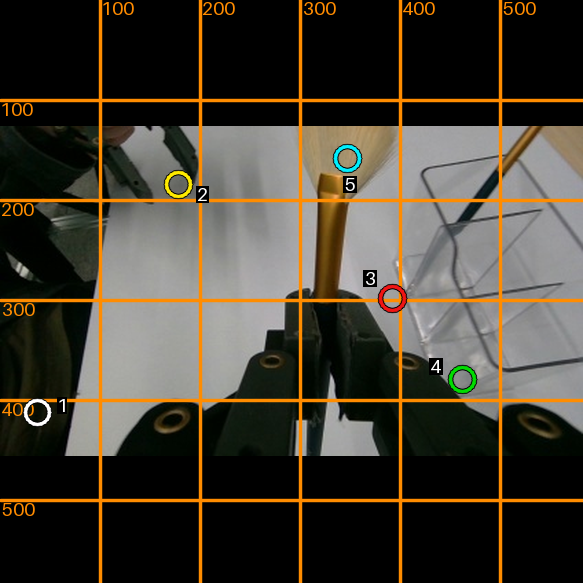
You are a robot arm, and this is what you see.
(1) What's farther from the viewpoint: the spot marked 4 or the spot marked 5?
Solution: The spot marked 4
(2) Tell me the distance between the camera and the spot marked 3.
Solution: 26.1 cm
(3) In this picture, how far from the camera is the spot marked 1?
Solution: 32.4 cm
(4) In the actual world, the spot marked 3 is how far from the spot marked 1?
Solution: 39.1 cm
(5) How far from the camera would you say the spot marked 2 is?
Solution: 36.1 cm
